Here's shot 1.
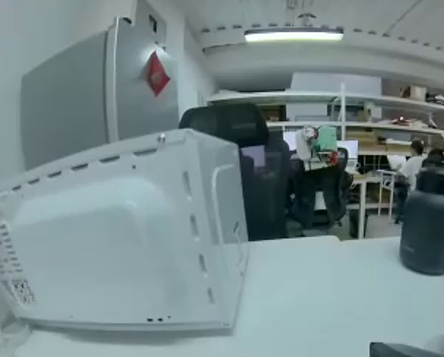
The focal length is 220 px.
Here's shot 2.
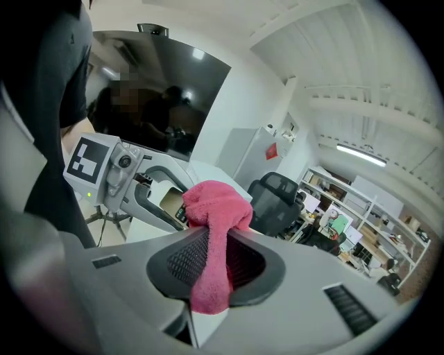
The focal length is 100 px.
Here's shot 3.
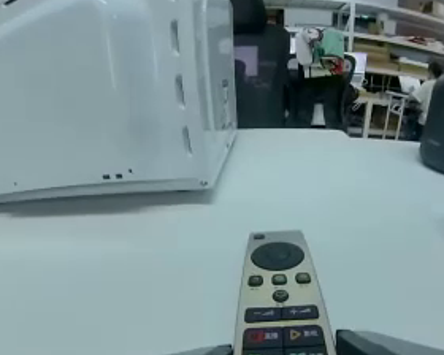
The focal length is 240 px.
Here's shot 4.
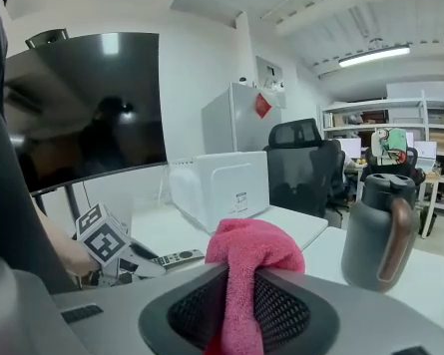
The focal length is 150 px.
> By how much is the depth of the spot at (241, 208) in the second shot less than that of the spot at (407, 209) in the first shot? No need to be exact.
22 centimeters.
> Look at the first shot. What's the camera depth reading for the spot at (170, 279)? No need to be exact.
26 centimeters.
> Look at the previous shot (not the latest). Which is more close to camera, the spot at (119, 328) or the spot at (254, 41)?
The spot at (119, 328).
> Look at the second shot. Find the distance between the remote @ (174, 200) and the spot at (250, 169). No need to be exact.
94 centimeters.
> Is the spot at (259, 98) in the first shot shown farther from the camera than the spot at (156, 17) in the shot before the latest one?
Yes.
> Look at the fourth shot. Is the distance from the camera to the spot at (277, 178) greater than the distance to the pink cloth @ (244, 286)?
Yes.
